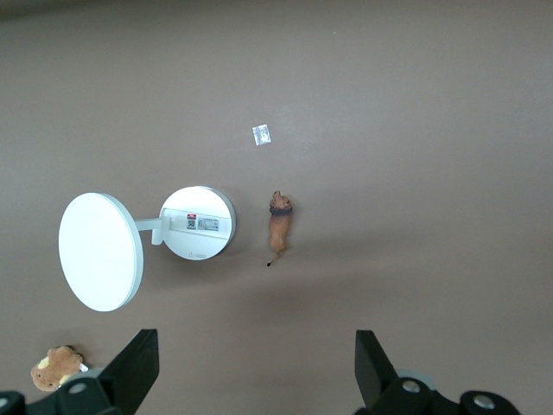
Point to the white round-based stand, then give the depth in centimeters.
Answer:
[196,223], 53.8 centimeters

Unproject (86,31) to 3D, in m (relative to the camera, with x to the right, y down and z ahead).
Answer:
(-0.316, -0.295, 0.545)

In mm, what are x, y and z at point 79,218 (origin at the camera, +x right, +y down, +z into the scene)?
(-202, 7, 335)

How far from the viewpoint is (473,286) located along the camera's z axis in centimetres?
54.7

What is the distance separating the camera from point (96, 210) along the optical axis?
32.2 centimetres

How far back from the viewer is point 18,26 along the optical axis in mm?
551

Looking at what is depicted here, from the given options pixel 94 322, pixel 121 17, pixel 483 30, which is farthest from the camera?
pixel 94 322

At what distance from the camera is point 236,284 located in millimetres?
573

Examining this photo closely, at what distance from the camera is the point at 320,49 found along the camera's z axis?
0.52 m

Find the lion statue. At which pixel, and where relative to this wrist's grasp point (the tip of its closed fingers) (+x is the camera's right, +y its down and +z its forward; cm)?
(278, 226), offset (0.9, -3.9, 33.7)

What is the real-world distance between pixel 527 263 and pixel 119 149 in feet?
2.29

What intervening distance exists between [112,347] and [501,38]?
823 mm

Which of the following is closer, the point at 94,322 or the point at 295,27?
the point at 295,27

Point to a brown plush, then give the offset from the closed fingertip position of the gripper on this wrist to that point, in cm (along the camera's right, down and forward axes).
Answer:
[56, 367], offset (-37.8, 21.1, 41.4)

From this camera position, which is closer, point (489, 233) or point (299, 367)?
point (489, 233)

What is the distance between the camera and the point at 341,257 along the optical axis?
1.824 feet

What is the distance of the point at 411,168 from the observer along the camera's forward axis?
0.53 m

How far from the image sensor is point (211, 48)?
0.54 meters

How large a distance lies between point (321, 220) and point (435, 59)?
1.008 feet

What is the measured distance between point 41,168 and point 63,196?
62 millimetres
